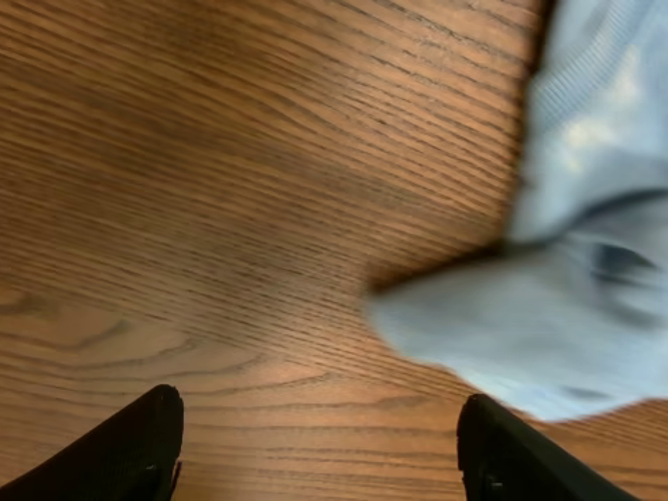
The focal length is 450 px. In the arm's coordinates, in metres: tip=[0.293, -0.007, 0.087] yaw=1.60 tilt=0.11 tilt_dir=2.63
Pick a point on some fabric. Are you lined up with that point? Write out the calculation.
Fabric: at (606, 320)
Going straight down, the gripper lands at: (309, 250)
Error right in the picture ≈ 0.136 m
Error up in the picture ≈ -0.036 m
Picture right, in the arm's axes = (cos(yaw), sin(yaw)) = (cos(1.60), sin(1.60)) = (-0.029, 1.000)
Picture up, in the arm's axes = (-sin(yaw), cos(yaw)) = (-1.000, -0.029)
Move = error right × picture right + error up × picture up = 0.136 × (-0.029, 1.000) + (-0.036) × (-1.000, -0.029) = (0.032, 0.137) m
New position = tip + move = (0.293, -0.007) + (0.032, 0.137) = (0.325, 0.130) m
Distance to move = √(0.032² + 0.137²) = 0.141 m
Lined up (within 0.02 m)? 0.141 ≥ 0.02, so no
